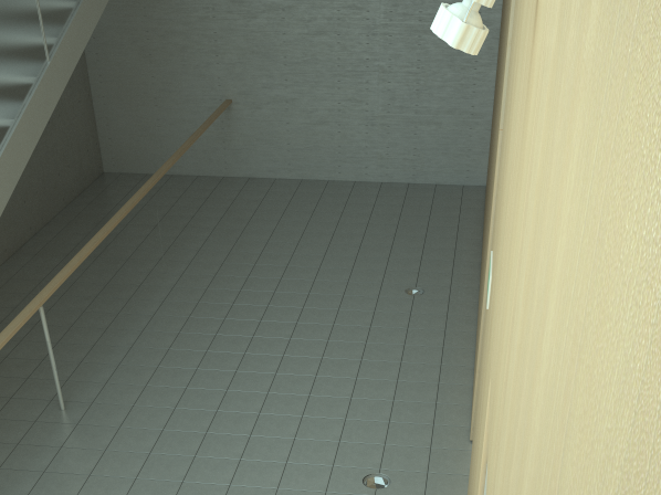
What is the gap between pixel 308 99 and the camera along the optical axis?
39.6ft

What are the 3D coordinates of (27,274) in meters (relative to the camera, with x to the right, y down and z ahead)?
(-2.94, 0.26, 9.62)

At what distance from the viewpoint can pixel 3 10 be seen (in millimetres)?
6864

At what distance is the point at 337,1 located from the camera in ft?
38.4

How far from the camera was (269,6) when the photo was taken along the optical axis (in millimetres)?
11832

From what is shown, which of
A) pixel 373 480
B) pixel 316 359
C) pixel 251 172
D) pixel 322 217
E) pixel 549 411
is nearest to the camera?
pixel 549 411

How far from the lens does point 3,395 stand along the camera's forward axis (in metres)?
7.33

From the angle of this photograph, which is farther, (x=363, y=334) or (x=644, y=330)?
(x=363, y=334)

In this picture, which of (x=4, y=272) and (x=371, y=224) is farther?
(x=371, y=224)

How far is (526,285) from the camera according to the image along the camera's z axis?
1.58 meters

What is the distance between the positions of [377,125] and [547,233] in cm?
1088

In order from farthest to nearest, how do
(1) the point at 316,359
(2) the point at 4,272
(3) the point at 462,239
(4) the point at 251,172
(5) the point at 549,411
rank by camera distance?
(4) the point at 251,172, (3) the point at 462,239, (2) the point at 4,272, (1) the point at 316,359, (5) the point at 549,411

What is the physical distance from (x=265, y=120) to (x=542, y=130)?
35.3 feet

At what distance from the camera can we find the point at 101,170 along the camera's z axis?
498 inches

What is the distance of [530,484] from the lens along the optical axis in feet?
3.56

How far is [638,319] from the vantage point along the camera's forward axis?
0.52 meters

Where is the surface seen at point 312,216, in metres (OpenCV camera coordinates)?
(-0.20, -0.31, 11.13)

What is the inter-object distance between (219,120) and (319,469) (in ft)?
22.2

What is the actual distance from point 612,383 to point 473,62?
37.3 ft

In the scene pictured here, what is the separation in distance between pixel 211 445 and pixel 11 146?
7.57 feet

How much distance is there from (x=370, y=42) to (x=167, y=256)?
3506 millimetres

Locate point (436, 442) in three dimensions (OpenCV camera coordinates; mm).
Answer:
(745, 1302, 6594)

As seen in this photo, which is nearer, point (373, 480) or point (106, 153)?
point (373, 480)
